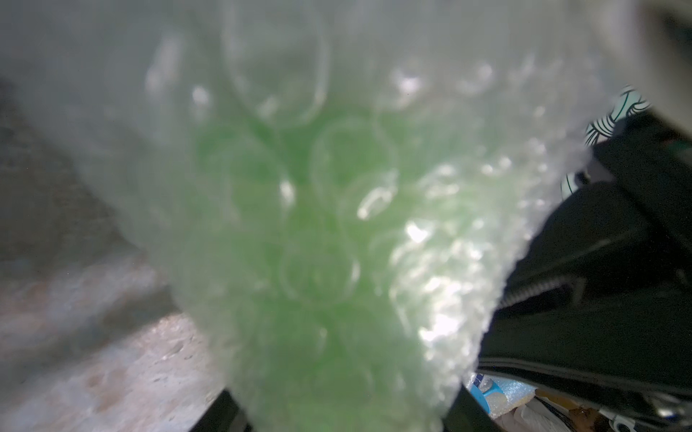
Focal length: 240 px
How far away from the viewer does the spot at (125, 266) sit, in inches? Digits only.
3.0
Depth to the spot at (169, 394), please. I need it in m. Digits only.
0.101
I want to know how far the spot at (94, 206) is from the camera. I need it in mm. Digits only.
68
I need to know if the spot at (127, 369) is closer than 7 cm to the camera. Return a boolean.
false
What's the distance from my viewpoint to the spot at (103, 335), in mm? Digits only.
79
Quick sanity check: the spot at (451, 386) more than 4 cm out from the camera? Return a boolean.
true
